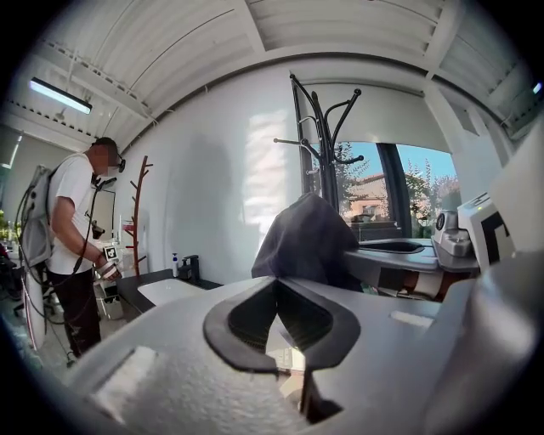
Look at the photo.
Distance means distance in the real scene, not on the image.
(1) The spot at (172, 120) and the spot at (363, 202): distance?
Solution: 222.7 cm
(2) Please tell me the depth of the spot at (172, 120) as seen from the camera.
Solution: 113.8 cm
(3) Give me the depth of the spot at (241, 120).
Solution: 82.6 cm
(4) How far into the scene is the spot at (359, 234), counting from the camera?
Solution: 78.6 cm
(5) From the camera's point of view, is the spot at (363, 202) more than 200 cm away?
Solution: No
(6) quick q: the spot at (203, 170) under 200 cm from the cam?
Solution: Yes
